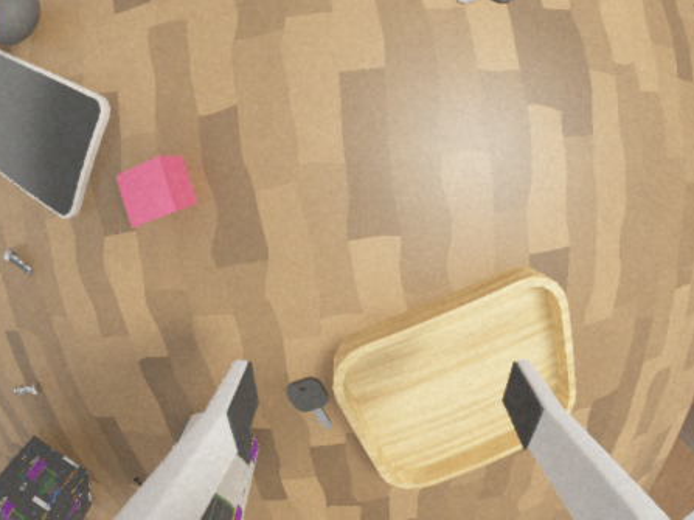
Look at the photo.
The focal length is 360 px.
> Lining up with the bolt at (19,261) — what's the left/right and up/down move for the gripper? Answer in centimetres. Digits only. Positive means left and up.
(24.0, 2.6)
> How far in front of the end effector tip, along its axis, is the phone at (33,128)? Answer in centimetres. Digits only.
5.6
> Is it an upward or downward move in the gripper's image to point at the ball at (20,20)?
up
> Quick one: fingertip distance to the block at (156,188)? Answer in centimetres. Digits only.
13.0
> how far to the tray at (452,376) from the fingertips
Answer in centimetres. Digits only.
9.3
> For a straight-on approach to the phone at (33,128), what lateral and vertical repositioning does the gripper need first? Answer in centimetres. Digits only. Use signs: + is left and up.
(20.7, 11.1)
> The distance from the gripper fingertips to the bolt at (27,388) is what? Answer in centimetres. Digits only.
29.7
